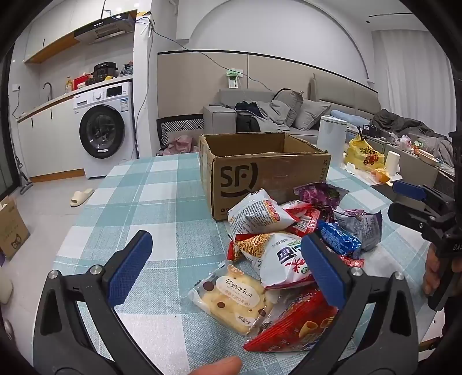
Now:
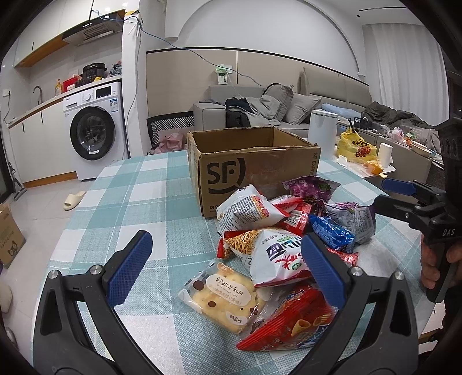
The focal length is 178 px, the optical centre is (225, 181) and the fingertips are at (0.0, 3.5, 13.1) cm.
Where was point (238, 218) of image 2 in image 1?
[249, 221]
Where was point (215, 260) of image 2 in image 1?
[225, 262]
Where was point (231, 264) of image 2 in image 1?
[241, 266]
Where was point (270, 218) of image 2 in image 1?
[281, 223]
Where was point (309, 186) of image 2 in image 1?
[318, 192]
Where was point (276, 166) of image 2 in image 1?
[287, 171]
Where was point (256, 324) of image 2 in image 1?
[263, 325]
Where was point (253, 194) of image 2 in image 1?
[265, 198]
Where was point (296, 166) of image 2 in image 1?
[307, 172]
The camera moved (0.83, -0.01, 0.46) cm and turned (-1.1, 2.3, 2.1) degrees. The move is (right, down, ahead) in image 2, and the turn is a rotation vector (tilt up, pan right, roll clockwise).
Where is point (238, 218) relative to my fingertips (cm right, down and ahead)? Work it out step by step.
In image 1: (249, 221)
Lens distortion: small
With the camera's turn undone = (249, 221) rotated by (1.1, -2.3, -2.1) degrees = (243, 216)
Parallax in x = 243 - 238 = 5 px, too small to triangulate
Depth ≈ 23.3 cm
Right of the camera = (x - centre x) * depth / focal length = (238 - 225) * 23.3 / 178 = 1.7 cm
Down from the camera = (y - centre y) * depth / focal length = (218 - 181) * 23.3 / 178 = 4.8 cm
From the fingertips = (right, down, depth) - fingertips = (1.7, 4.8, 23.3) - (0.0, 3.5, 13.1) = (1.7, 1.3, 10.2) cm
Between the fingers? no
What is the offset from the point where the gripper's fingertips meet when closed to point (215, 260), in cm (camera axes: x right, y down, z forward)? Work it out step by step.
In image 1: (225, 262)
Lens distortion: small
With the camera's turn undone = (225, 262) rotated by (1.1, -2.3, -2.1) degrees = (221, 258)
Parallax in x = 221 - 215 = 6 px, too small to triangulate
Depth ≈ 22.8 cm
Right of the camera ≈ -1.4 cm
Down from the camera ≈ 11.0 cm
From the fingertips = (right, down, depth) - fingertips = (-1.4, 11.0, 22.8) - (0.0, 3.5, 13.1) = (-1.4, 7.5, 9.7) cm
Between the fingers? no
